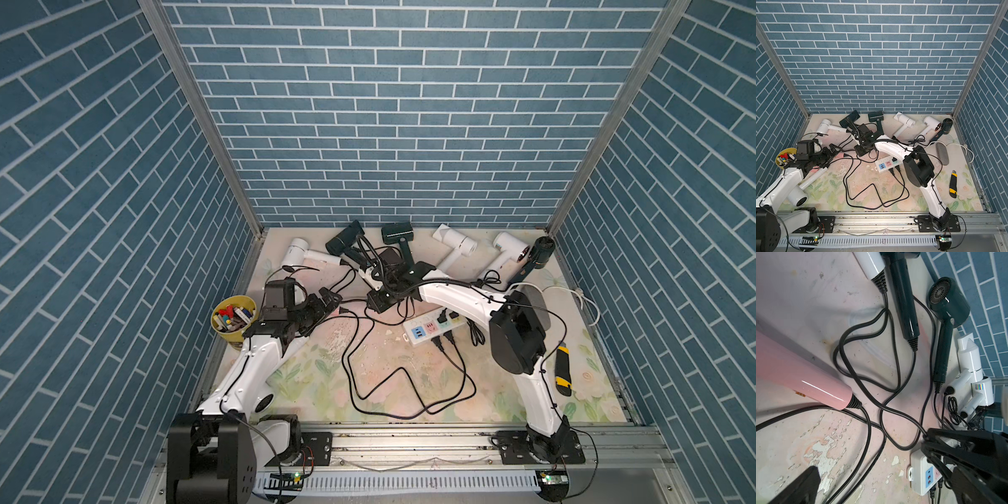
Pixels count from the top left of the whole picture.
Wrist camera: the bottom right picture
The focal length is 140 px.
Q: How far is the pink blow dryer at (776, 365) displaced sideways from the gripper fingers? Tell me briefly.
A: Estimate: 9.7 cm to the left.
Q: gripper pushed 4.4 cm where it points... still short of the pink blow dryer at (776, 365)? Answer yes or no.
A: Yes.
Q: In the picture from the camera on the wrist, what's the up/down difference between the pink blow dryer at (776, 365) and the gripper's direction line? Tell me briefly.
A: Estimate: 4.8 cm up.
